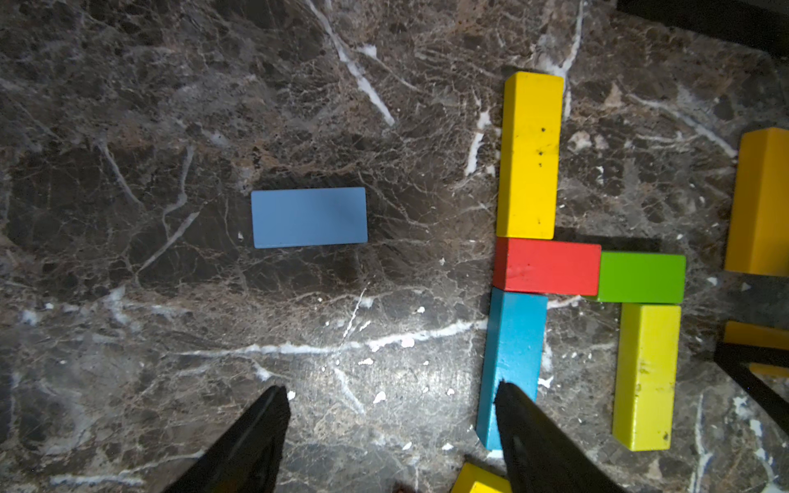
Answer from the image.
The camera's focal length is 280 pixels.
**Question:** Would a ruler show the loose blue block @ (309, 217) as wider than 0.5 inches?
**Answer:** Yep

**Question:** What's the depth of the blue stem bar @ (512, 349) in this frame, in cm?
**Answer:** That's 16.3 centimeters.

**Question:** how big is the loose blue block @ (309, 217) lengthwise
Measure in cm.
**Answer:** I'd guess 6.0 centimeters.

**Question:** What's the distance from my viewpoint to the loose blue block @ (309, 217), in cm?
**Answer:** The loose blue block @ (309, 217) sits about 14.9 centimeters away.

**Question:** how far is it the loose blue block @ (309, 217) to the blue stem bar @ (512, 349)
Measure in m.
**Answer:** Looks like 0.137 meters.

